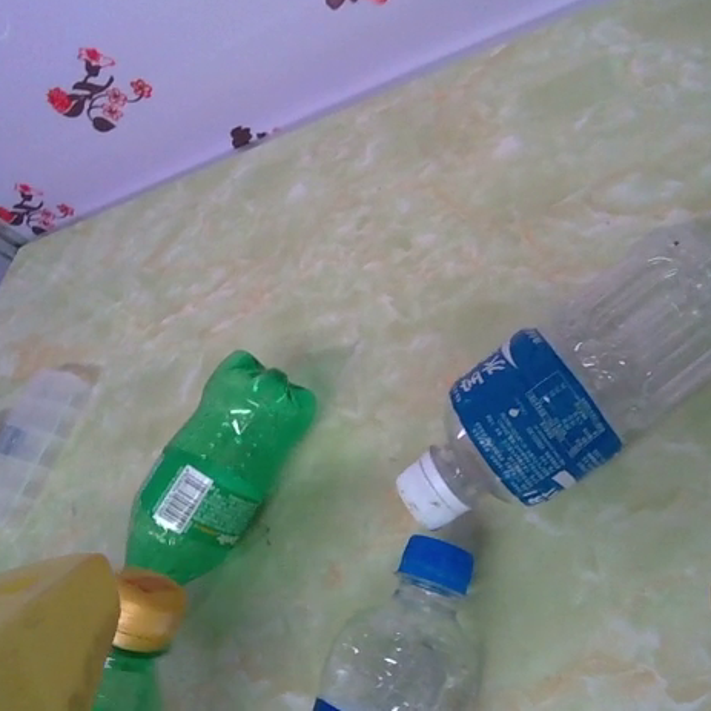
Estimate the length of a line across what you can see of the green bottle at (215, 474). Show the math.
Physical span ≈ 5.9 cm
Opposite edges: (168, 445), (260, 503)
Span in the image = √((260 - 168)² + (503 - 445)²) = 109 px
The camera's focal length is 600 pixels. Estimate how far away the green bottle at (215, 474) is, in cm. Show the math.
Distance = focal length × physical span / span in the image = 600 × 5.9 / 109 = 32.5 cm
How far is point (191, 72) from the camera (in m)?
0.552
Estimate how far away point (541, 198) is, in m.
0.360
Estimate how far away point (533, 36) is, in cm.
44.2
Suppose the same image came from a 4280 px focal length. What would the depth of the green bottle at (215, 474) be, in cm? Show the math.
Distance = focal length × physical span / span in the image = 4280 × 5.9 / 109 = 231.7 cm
